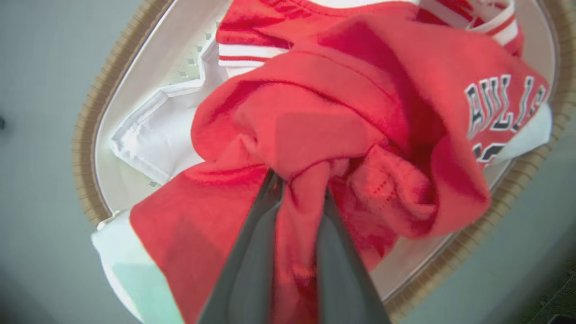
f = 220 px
- What is the distance between the camera and the spot at column 493, row 216 in mm? Leave out the unit.
= 123
- What depth would a depth sensor at the camera report for the spot at column 256, row 19 in mm? Leave out the unit.
= 149
- Depth estimate for the spot at column 531, row 38, please. [mm] Leave out the unit.
= 132
- the depth at the white liner at column 148, row 135 in mm? Leave out the unit.
= 168
- Measure the straight-line distance from the spot at column 157, row 170 to the white liner at column 148, row 135. [mm] Leave out the unit.
= 28
